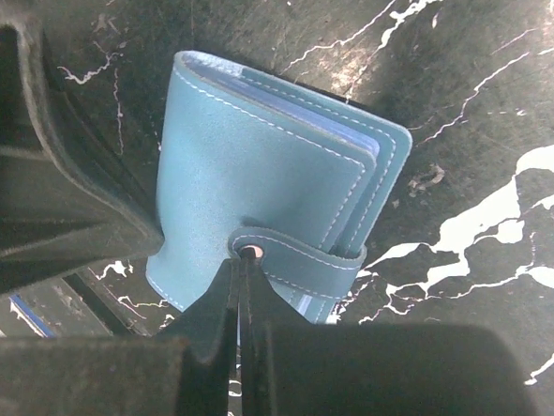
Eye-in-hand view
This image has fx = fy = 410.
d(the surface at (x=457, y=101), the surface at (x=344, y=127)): 31 millimetres
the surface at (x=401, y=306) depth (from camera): 155 millimetres
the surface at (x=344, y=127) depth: 126 millimetres
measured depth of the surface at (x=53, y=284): 253 millimetres
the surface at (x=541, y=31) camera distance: 103 millimetres
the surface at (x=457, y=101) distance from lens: 116 millimetres
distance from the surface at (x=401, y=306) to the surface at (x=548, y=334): 46 millimetres
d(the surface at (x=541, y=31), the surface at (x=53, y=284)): 274 millimetres
